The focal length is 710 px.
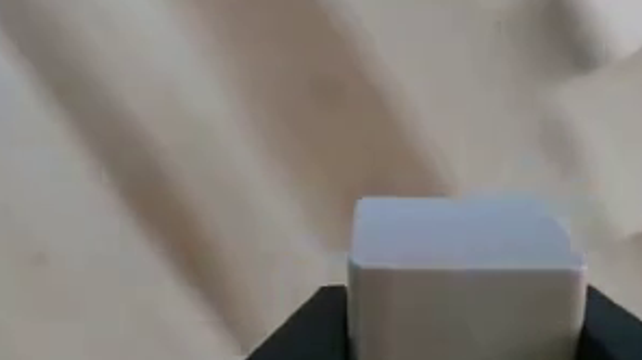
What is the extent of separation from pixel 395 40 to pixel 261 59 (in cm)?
4.3

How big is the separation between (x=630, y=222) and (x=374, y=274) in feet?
0.604

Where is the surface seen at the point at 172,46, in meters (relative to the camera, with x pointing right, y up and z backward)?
(-0.044, 0.040, -0.217)

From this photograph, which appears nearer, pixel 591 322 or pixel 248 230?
pixel 591 322

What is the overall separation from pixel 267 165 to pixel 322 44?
0.136ft

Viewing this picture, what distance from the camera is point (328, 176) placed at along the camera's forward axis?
224 mm

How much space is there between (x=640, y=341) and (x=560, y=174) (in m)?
0.160

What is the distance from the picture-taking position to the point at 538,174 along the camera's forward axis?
0.761ft

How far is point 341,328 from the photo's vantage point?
0.300ft

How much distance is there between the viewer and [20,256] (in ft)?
0.709

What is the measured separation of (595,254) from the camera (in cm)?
23.6

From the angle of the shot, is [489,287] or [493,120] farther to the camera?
[493,120]

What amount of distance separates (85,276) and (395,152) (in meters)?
0.103

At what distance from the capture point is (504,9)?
22.7cm

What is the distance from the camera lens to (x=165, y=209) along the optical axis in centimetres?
22.0

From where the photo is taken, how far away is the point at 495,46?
227mm

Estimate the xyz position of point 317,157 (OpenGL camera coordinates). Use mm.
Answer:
(-1, 7, -224)

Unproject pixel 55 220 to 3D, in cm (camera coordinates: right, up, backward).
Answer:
(-7.9, -1.2, -21.7)

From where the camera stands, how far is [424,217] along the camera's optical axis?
0.102 metres
